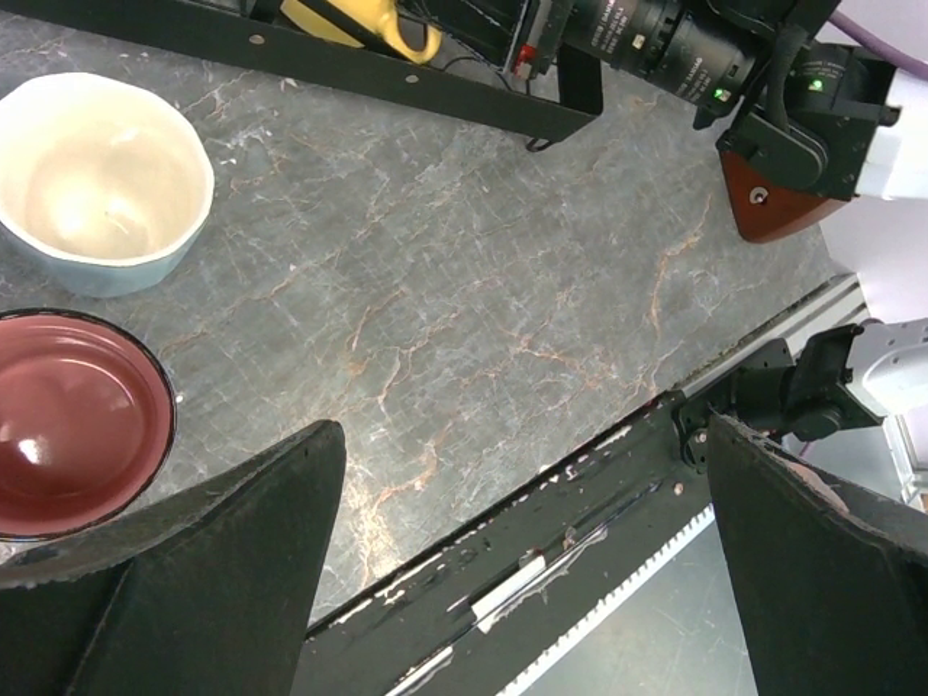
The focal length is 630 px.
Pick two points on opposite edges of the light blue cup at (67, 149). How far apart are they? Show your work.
Physical span ≈ 7.7 cm
Edges: (9, 237), (113, 82)
Apparent span = √((113 - 9)² + (237 - 82)²) = 187 px
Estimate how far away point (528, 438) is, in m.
0.50
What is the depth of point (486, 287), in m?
0.49
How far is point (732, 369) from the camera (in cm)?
64.8
